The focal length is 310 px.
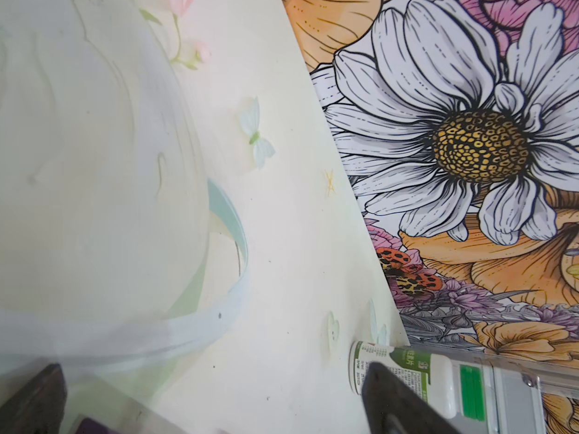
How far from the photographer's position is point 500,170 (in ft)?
1.303

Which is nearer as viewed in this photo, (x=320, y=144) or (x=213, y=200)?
(x=213, y=200)

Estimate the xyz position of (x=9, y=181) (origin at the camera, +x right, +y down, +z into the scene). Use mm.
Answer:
(-79, -9, 73)

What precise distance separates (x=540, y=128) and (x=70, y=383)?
1.379 feet

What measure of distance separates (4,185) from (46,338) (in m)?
0.044

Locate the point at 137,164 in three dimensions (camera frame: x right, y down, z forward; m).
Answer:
(-0.061, -0.020, 0.115)

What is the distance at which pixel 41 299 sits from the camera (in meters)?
0.079

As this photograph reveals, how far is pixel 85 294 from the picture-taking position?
0.092 meters

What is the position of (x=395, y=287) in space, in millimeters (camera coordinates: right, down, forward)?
(176, 115, 611)

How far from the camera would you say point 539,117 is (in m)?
0.347

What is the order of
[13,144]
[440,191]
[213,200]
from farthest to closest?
[440,191], [213,200], [13,144]

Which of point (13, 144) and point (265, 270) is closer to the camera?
point (13, 144)

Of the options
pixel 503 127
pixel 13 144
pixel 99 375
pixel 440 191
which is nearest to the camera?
pixel 13 144

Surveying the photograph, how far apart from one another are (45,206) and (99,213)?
0.73 inches

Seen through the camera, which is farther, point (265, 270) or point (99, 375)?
point (265, 270)

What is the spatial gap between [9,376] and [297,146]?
229 mm

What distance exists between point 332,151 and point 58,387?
0.298 meters

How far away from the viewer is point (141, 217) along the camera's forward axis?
0.376ft

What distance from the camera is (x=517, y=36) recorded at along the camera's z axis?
29.6 cm

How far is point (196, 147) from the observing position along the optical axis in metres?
0.151

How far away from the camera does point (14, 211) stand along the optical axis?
0.074m

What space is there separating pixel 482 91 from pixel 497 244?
0.749ft

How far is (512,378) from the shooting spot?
46.3cm
